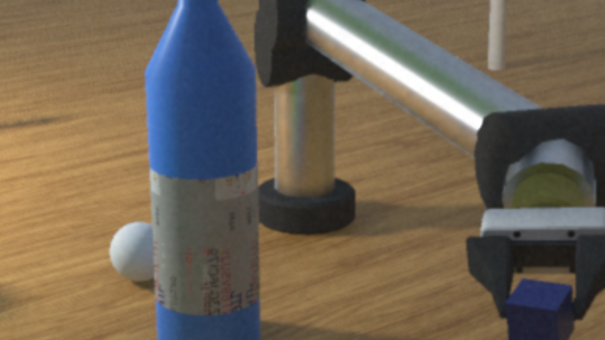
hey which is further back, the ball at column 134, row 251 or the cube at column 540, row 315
ball
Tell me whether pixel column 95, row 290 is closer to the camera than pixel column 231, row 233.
no
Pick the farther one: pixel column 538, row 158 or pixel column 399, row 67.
pixel column 399, row 67
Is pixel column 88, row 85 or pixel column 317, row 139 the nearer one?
pixel column 317, row 139
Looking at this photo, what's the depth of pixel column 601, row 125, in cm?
87.4
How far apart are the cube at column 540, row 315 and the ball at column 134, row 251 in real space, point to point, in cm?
46.5
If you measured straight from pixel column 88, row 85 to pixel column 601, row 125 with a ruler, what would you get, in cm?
117.0
